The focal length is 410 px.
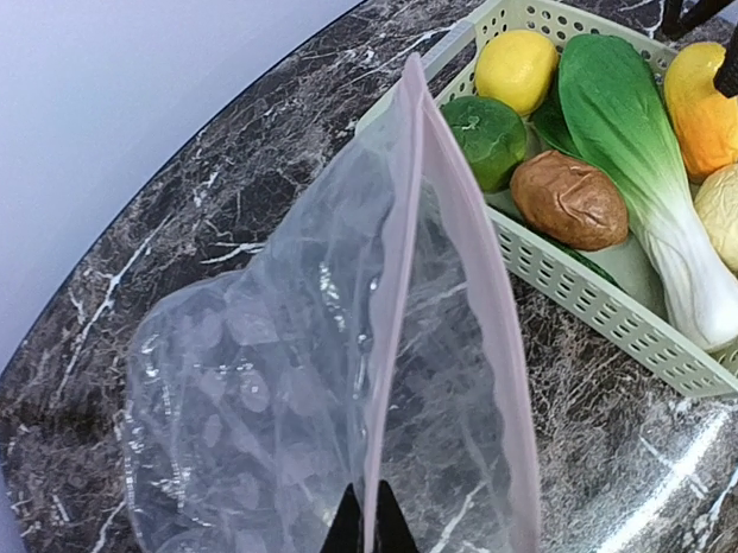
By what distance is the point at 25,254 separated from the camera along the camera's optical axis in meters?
0.396

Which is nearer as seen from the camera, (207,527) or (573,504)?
(573,504)

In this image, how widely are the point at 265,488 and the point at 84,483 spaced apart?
0.765 ft

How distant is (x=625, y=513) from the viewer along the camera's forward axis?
0.194 meters

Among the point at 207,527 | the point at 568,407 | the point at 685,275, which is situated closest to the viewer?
the point at 685,275

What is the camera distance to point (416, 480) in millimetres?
245

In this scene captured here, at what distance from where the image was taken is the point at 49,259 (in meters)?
0.426

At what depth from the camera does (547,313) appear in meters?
0.259

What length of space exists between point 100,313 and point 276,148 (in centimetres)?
26.8

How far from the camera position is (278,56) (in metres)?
0.474

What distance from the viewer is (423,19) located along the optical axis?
0.409m

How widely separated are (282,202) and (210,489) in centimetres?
25.5

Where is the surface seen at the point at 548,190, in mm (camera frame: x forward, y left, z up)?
(226, -108, 52)

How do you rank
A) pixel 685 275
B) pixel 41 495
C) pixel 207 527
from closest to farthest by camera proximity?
pixel 685 275 < pixel 207 527 < pixel 41 495

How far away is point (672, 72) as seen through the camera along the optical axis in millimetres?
199

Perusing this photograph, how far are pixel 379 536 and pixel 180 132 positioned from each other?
51.5 centimetres

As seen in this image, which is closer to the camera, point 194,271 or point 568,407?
point 568,407

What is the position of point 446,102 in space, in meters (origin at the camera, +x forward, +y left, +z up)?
(0.297, -0.061, 0.137)

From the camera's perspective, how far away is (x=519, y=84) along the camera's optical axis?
27.3 centimetres

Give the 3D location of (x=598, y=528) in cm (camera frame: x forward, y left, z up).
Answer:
(19.7, -14.7, -16.0)

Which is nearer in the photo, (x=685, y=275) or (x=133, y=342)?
(x=685, y=275)

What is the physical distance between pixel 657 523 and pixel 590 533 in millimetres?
49

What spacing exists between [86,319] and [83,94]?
0.844 feet
